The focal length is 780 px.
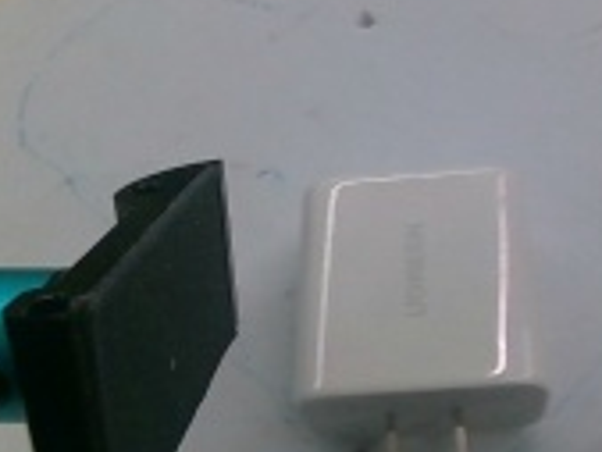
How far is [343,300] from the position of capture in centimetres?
14.8

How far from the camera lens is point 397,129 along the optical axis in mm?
201

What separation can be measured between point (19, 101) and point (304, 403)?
135 millimetres

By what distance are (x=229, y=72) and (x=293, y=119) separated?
0.03 meters

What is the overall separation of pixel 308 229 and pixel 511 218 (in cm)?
4.1

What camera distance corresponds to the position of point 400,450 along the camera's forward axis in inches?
6.22

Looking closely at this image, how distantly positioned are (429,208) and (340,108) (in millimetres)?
63

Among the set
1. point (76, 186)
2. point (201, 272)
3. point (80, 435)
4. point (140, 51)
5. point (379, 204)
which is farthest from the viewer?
point (140, 51)

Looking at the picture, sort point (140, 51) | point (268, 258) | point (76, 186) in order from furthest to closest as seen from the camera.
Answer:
1. point (140, 51)
2. point (76, 186)
3. point (268, 258)

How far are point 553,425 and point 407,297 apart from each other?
0.04 metres

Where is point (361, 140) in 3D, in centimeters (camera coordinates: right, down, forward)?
(1.6, -2.2, 20.1)

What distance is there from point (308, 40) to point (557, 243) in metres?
0.10

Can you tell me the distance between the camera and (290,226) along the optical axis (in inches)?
7.55

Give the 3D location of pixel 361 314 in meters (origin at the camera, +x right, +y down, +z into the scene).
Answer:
(0.012, 0.017, 0.145)

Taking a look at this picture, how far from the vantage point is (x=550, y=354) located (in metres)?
0.16

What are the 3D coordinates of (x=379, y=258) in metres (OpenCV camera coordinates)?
(0.016, 0.006, 0.151)

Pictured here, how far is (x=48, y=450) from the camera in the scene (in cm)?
7.8

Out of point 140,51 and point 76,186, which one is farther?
point 140,51

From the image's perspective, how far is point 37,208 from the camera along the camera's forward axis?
20.8 centimetres

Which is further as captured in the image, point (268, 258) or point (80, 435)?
point (268, 258)

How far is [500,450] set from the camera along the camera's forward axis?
0.505ft

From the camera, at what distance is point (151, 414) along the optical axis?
8.6cm
